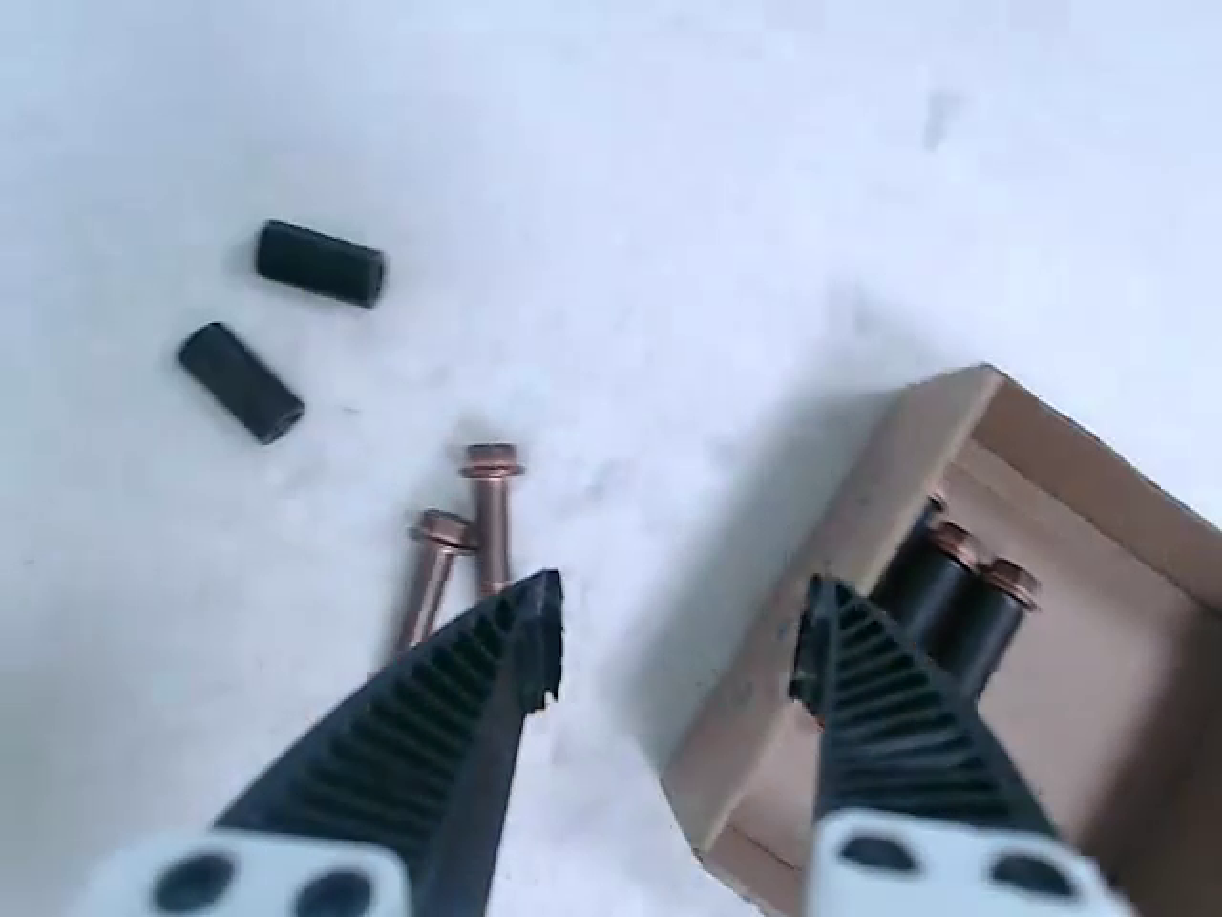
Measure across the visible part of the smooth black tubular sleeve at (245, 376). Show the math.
Real size ≈ 1.6 cm
Edges: (220, 403), (260, 361)
Apparent size = √((260 − 220)² + (403 − 361)²) = 58 px
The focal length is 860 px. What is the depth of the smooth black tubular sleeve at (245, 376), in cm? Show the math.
Distance from the camera = focal length × real size / apparent size = 860 × 1.6 / 58 = 23.7 cm
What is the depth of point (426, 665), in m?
0.104
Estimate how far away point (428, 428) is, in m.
0.260
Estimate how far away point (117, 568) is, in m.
0.249
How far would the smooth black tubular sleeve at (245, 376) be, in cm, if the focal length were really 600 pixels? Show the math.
Distance from the camera = focal length × real size / apparent size = 600 × 1.6 / 58 = 16.6 cm
